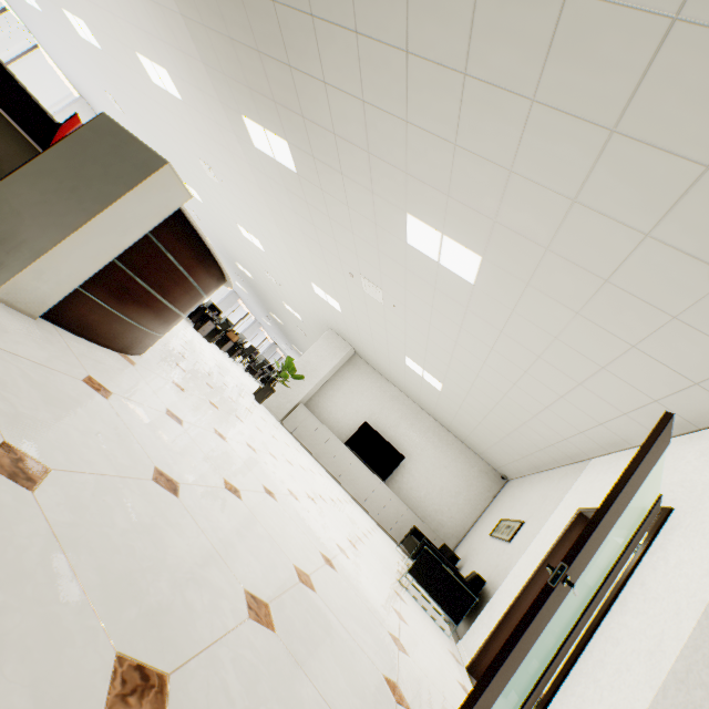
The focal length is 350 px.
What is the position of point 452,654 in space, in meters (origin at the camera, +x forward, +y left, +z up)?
(3.73, -1.03, -3.15)

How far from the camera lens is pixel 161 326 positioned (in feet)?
10.4

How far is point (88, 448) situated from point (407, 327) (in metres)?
5.33

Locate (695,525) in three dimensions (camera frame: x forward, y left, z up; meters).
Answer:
(2.38, -2.29, -1.15)

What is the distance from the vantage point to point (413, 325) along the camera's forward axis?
6.03m

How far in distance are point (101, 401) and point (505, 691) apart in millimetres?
5126

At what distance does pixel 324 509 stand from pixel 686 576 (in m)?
3.50

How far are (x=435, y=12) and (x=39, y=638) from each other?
10.8ft

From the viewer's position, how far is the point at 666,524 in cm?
264

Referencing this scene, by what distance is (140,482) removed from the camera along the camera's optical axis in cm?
157

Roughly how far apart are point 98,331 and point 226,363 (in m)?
9.64

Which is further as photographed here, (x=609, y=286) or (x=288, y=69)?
(x=288, y=69)

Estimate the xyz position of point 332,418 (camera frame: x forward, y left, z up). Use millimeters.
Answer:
(10164, 619, -1826)

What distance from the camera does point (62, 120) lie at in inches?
482

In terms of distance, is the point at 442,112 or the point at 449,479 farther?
the point at 449,479

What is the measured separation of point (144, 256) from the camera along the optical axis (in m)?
2.45

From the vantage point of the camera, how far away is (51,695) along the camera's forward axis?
0.69 metres

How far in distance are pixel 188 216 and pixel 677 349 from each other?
147 inches

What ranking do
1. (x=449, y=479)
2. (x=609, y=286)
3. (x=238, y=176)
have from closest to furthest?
(x=609, y=286)
(x=238, y=176)
(x=449, y=479)

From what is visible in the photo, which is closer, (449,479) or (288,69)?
(288,69)

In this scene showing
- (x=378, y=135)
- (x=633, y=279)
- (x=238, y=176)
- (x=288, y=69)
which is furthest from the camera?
(x=238, y=176)

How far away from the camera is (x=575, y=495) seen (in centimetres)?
451

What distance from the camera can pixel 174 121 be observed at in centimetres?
722
